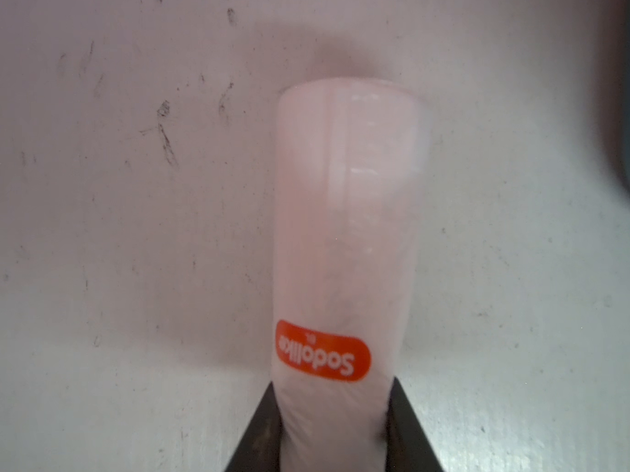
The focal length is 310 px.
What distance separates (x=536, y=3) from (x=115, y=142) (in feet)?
0.542

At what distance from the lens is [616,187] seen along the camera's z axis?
106mm

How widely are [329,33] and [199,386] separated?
137 mm

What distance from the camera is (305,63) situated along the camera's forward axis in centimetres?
11.5

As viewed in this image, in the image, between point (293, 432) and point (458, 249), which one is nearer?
point (293, 432)

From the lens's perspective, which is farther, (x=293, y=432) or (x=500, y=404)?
(x=500, y=404)

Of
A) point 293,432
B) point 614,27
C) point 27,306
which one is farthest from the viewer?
point 27,306

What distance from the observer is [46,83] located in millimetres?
124

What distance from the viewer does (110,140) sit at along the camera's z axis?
4.84 inches

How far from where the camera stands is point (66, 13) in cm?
12.3

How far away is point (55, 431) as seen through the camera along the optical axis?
129mm

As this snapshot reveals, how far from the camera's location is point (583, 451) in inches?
4.44

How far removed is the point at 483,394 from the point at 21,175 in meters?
0.197

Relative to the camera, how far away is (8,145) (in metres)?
0.127

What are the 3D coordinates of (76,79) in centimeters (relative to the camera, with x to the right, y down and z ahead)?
(-9.5, -5.8, 12.3)

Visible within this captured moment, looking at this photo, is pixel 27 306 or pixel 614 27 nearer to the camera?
pixel 614 27

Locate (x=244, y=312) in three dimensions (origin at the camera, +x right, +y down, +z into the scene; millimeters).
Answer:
(-27, 28, 122)

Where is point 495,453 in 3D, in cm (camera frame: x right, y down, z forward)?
(6.8, 7.6, 11.6)

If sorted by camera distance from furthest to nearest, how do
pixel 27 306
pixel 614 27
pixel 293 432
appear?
pixel 27 306 > pixel 614 27 > pixel 293 432

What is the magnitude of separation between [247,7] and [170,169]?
65 millimetres

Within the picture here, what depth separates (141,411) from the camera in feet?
0.415

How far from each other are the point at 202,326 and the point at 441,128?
11.5 cm

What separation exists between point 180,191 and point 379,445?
10.4cm
